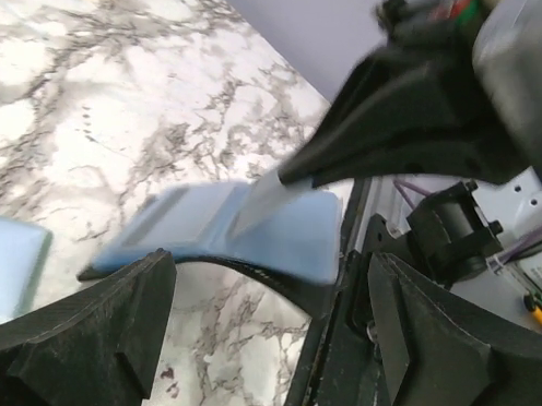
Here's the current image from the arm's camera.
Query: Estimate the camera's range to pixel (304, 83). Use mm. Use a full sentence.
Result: Pixel (304, 83) appears at a camera distance of 672 mm.
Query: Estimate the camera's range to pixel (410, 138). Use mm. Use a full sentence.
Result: Pixel (410, 138) appears at a camera distance of 169 mm.
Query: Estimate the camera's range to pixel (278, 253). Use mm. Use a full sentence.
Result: Pixel (278, 253) appears at a camera distance of 233 mm.
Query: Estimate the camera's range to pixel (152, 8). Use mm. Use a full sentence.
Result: Pixel (152, 8) appears at a camera distance of 517 mm.
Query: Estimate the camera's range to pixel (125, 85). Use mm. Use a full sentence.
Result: Pixel (125, 85) appears at a camera distance of 414 mm.
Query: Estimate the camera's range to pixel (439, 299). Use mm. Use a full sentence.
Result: Pixel (439, 299) appears at a camera distance of 98 mm.
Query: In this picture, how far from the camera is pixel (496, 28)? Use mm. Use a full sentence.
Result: In this image, the depth of pixel (496, 28) is roughly 87 mm.
